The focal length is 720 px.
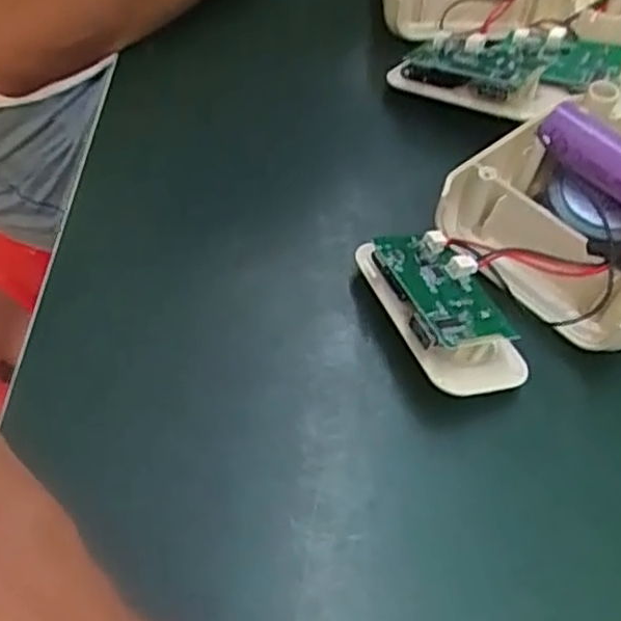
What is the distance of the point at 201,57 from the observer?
44.5 centimetres

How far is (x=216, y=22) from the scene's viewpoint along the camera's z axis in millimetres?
441

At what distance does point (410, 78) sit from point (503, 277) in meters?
0.126

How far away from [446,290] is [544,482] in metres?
0.074

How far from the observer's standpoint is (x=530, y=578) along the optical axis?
23.1 centimetres

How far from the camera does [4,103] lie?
1.912 feet

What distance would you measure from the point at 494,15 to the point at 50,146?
39.4cm

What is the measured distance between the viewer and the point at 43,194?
0.633 m

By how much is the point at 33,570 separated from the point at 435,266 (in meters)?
0.177

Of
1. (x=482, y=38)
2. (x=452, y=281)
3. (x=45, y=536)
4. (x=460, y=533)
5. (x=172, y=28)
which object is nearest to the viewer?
(x=45, y=536)

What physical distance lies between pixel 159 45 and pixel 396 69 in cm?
12.9

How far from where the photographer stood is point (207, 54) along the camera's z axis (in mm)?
446

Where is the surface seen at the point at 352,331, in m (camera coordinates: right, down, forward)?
(0.015, 0.009, 0.285)

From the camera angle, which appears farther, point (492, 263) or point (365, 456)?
point (492, 263)

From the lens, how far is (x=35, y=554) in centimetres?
18.1

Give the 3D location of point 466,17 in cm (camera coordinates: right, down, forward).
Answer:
(8.0, -15.3, 40.9)

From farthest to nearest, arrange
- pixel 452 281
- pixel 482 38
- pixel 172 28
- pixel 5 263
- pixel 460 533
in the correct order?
pixel 5 263 > pixel 172 28 > pixel 482 38 > pixel 452 281 > pixel 460 533

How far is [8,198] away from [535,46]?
0.454m

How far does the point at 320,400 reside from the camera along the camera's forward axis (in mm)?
266

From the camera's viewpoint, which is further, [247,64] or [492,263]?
[247,64]

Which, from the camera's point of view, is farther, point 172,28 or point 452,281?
point 172,28

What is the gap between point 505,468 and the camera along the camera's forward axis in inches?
9.90

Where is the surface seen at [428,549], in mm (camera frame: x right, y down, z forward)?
(38, 78, 236)
